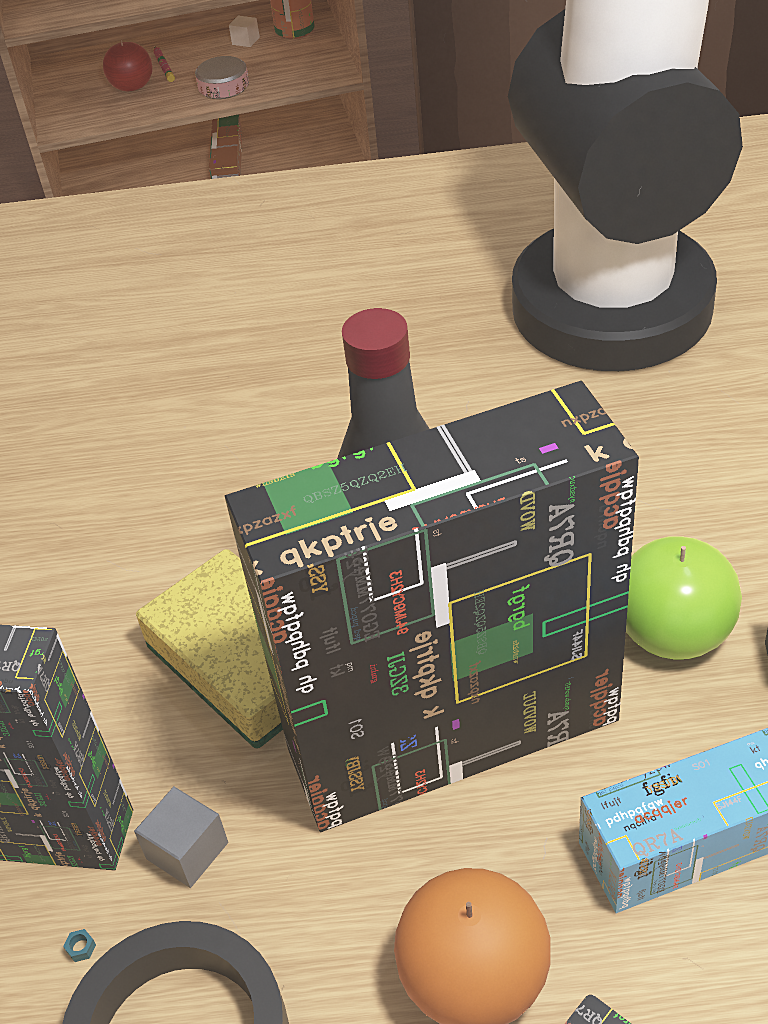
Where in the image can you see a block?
[181, 836]

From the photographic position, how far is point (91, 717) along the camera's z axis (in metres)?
0.642

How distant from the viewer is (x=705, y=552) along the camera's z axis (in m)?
0.718

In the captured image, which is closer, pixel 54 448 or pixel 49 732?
pixel 49 732

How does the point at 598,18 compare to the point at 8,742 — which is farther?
the point at 598,18

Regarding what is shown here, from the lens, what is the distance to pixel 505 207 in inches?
41.69

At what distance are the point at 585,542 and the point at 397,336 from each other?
0.126 meters

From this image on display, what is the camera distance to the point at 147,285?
102.9cm

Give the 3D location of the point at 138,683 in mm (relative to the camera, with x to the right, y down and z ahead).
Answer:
(-142, 99, 767)

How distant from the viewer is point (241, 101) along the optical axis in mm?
2162

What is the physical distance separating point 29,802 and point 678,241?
1.950 feet

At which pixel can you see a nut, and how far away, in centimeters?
(74, 940), 65.7 centimeters

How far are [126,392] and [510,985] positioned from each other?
52.6cm

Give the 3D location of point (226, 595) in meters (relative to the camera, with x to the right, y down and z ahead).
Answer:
(-0.091, 0.048, 0.763)

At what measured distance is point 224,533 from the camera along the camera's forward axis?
0.842 meters

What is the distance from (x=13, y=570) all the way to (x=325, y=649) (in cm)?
32.4

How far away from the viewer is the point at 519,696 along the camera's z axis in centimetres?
66.9

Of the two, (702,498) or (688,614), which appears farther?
(702,498)

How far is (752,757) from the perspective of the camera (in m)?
0.647
